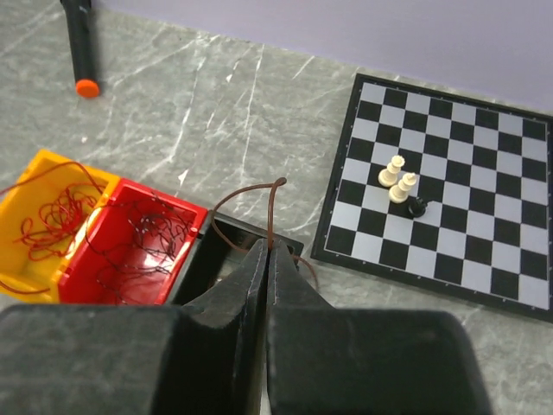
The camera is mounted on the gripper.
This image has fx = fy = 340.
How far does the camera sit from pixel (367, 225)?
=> Its depth is about 17.9 inches.
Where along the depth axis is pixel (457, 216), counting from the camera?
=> Roughly 18.1 inches.
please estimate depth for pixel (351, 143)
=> Approximately 19.8 inches.
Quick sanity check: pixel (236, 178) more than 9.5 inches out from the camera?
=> yep
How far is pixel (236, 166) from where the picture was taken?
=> Pixel (236, 166) sits about 20.2 inches away.
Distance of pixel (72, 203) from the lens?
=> 18.5 inches, roughly.
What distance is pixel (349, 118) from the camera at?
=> I'd say 20.5 inches.
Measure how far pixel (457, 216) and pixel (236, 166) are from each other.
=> roughly 12.6 inches
